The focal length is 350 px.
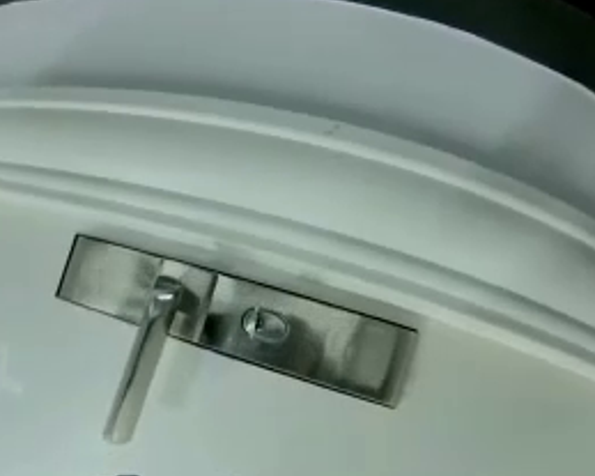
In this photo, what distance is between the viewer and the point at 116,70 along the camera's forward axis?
33.1 cm

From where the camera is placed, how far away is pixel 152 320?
24.1 centimetres

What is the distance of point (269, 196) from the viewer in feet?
0.95

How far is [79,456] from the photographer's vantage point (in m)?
0.24

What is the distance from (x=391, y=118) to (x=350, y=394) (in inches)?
9.41

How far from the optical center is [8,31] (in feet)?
1.20

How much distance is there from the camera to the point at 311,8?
0.37 m

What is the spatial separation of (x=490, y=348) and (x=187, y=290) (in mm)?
278

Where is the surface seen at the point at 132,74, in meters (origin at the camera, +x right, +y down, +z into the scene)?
(-0.159, -0.178, 0.328)

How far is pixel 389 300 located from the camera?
30.4 centimetres

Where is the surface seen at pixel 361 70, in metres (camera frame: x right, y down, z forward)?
(0.065, -0.158, 0.338)

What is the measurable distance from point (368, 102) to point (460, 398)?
0.884 ft

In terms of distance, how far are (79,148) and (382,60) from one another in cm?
30.3

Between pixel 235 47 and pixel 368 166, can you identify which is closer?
pixel 368 166

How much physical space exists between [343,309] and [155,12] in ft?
1.26

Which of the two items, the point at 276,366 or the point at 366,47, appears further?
the point at 366,47

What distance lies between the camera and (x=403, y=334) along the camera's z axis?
0.982 feet

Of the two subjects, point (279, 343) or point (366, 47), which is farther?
point (366, 47)

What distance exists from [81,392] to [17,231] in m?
0.20

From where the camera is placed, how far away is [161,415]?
0.27m

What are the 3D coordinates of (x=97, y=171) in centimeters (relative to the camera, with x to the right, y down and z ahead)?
(-18.1, -7.0, 29.1)
